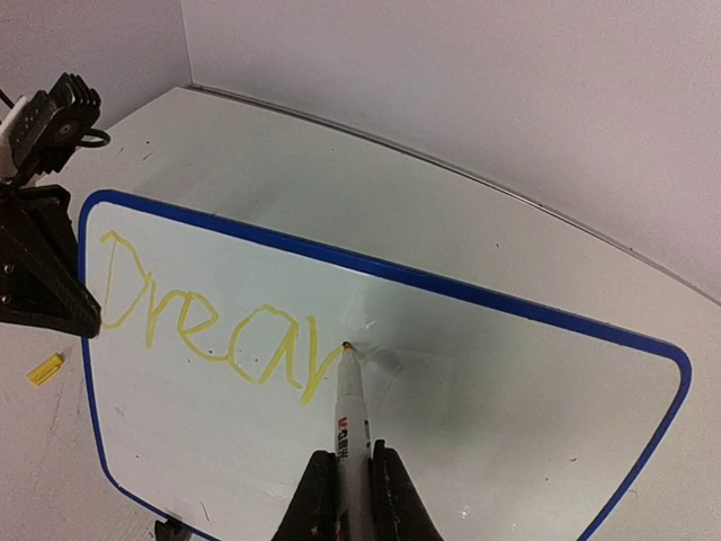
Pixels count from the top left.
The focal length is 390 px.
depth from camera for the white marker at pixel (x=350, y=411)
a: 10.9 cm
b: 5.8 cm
a
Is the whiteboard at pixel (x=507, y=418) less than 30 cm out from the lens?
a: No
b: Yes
b
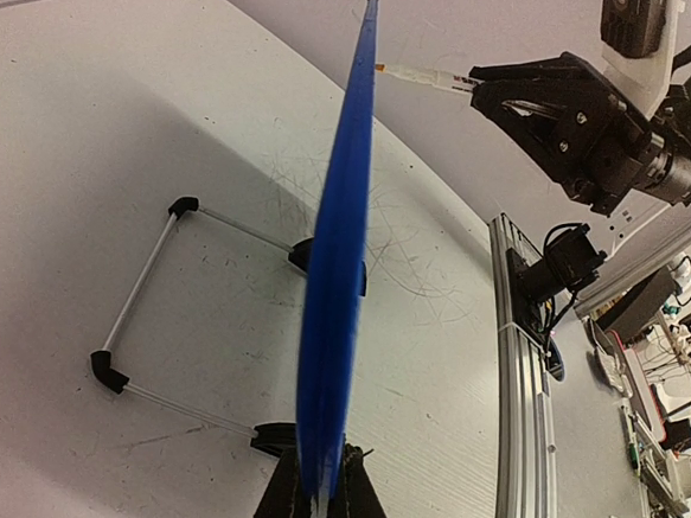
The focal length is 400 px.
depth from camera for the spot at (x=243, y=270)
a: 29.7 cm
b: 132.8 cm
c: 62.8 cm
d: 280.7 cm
a
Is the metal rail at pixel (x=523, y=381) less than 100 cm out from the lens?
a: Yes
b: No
a
